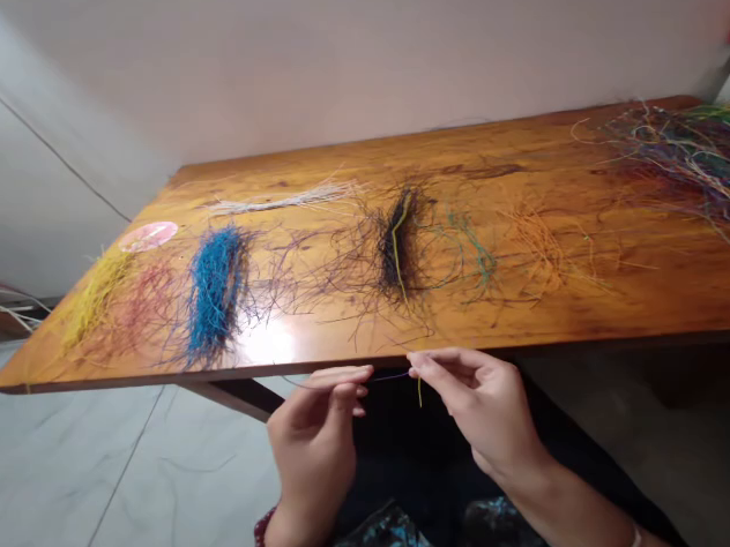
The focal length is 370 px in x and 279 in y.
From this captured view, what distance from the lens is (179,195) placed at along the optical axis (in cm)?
80.0

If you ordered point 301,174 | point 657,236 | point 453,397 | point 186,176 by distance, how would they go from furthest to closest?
point 186,176, point 301,174, point 657,236, point 453,397

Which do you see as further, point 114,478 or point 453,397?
point 114,478

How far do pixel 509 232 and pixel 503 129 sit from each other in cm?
42.6

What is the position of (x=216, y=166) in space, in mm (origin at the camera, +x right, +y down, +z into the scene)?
(-358, -344, 855)

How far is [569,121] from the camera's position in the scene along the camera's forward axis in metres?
0.71

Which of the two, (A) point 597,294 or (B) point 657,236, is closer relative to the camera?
(A) point 597,294

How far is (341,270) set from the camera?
514mm

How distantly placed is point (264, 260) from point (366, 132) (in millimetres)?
498

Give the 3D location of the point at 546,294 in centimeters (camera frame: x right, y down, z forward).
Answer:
(21.0, 3.0, 42.3)

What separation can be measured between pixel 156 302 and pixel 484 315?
1.488ft

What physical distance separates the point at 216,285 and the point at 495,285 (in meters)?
0.36

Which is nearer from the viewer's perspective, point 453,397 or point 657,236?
point 453,397

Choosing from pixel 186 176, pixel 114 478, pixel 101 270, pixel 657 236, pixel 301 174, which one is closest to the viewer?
pixel 657 236

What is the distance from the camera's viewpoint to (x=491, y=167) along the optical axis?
2.120ft

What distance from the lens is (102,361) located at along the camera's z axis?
48.5cm

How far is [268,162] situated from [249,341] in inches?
23.23

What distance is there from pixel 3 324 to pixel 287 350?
1.85m

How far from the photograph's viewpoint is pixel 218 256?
0.54 m

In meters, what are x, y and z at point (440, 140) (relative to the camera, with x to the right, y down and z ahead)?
(0.167, -0.393, 0.759)

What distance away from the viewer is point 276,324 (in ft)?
1.55

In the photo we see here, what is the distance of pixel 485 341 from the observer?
1.302ft

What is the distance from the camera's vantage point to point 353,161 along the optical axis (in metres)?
0.75
